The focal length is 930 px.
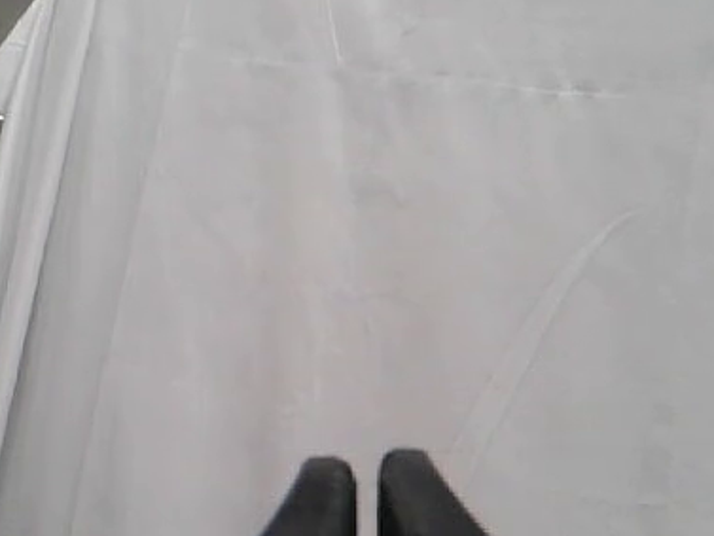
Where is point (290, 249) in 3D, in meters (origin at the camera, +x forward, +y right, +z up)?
(0.862, -0.061, 0.017)

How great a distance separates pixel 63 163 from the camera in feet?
3.255

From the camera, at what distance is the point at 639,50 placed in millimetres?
757

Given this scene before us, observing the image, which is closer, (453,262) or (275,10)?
(453,262)

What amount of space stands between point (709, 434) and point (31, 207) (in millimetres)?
706

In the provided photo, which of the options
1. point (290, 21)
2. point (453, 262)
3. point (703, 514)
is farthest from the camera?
point (290, 21)

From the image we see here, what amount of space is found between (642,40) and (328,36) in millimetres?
285

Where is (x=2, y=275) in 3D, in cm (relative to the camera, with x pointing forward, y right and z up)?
(100.0, -38.2, -0.8)

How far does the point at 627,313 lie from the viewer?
731 mm

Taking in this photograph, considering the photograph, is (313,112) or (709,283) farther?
(313,112)

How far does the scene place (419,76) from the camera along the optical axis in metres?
0.832

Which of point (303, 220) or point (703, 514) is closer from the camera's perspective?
point (703, 514)

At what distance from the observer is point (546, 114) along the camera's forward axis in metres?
0.779

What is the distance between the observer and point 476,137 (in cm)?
80.0

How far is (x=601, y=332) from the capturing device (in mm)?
736

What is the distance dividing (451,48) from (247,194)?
234 mm

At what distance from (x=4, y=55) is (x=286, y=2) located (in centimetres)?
38.5

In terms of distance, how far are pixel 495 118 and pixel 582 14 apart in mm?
107

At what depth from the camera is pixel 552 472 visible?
2.416 feet

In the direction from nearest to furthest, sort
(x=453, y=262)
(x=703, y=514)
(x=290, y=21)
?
(x=703, y=514)
(x=453, y=262)
(x=290, y=21)

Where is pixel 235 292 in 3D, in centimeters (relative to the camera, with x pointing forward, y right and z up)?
(88.1, -11.5, -2.3)

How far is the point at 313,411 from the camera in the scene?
824 millimetres

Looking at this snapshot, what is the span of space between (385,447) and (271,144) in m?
0.307
